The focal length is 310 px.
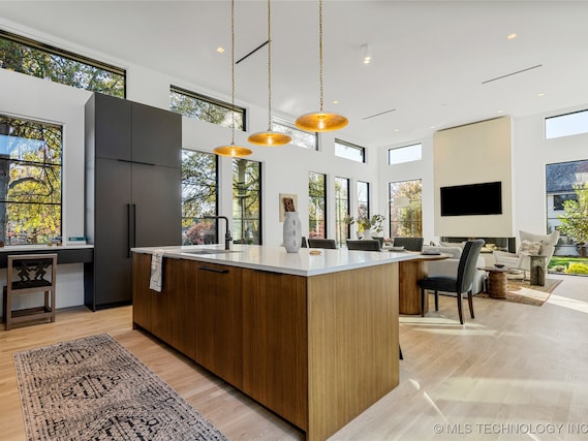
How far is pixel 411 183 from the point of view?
941 cm

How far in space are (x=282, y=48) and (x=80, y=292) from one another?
4.42 metres

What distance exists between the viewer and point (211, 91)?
19.1 ft

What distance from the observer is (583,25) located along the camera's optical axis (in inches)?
158

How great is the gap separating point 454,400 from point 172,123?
4711 mm

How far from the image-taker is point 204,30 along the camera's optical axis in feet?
13.1

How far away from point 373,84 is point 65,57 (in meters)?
4.75

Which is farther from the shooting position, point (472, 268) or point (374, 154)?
point (374, 154)

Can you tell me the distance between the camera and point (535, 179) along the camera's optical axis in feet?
23.9

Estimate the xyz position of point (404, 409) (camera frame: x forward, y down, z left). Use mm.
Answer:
(1842, 1111, -649)

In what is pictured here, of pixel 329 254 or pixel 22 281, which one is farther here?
pixel 22 281

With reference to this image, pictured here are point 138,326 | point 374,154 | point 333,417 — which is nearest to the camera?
point 333,417

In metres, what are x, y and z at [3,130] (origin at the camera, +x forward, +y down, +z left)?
(3.77, -1.09, 3.54)

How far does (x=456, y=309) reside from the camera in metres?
4.04

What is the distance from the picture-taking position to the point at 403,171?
9.50 metres

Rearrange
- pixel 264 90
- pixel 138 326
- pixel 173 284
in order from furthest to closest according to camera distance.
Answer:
pixel 264 90, pixel 138 326, pixel 173 284

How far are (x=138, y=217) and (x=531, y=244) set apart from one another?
23.8 ft

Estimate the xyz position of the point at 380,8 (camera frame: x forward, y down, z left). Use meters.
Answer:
(3.64, -2.46, -1.01)

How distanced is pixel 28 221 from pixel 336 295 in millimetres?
4253

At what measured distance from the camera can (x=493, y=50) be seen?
4.53 m

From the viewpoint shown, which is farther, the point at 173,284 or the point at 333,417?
the point at 173,284

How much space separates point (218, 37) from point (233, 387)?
4.14 metres

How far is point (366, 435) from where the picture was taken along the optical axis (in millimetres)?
1614
